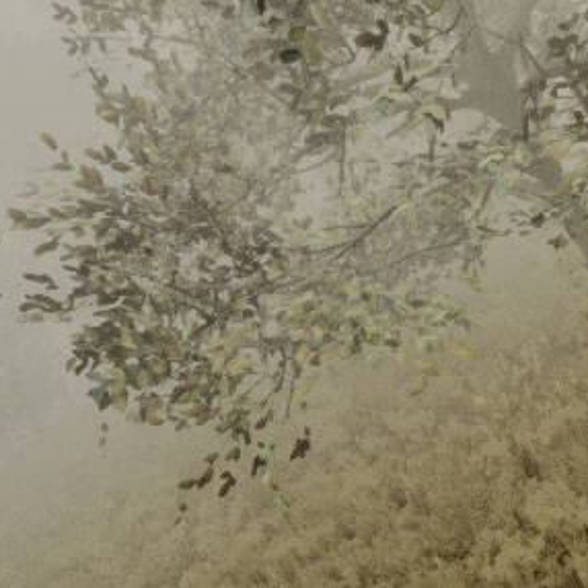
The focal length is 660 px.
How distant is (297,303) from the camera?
676 centimetres

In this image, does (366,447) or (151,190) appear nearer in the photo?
(151,190)

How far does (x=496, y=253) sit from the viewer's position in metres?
19.0

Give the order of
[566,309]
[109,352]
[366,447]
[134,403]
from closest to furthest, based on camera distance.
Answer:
[109,352], [366,447], [566,309], [134,403]

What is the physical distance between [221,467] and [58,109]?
28505 mm

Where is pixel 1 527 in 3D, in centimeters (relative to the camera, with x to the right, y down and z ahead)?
(-767, 641, 1904)

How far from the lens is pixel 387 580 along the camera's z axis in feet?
22.0

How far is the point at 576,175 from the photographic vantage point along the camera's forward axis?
5367 mm

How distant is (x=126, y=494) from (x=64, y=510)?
254 centimetres

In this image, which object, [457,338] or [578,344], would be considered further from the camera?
[457,338]

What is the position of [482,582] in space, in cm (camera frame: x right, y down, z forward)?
(171, 264, 556)

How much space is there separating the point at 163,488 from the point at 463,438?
7.29m

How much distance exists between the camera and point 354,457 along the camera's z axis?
10.2 metres

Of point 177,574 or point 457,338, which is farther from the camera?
point 457,338

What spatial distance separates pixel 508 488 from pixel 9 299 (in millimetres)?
34112

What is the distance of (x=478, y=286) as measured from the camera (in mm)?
6405

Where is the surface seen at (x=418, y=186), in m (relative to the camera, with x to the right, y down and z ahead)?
(1.49, -1.23, 7.70)

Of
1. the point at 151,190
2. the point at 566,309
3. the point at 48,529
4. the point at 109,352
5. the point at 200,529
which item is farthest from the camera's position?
the point at 48,529

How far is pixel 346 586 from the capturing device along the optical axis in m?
7.47

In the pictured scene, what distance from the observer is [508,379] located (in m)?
9.10

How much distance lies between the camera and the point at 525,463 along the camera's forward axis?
777 cm

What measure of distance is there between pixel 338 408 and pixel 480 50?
259 inches

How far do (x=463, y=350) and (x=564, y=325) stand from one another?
568 cm
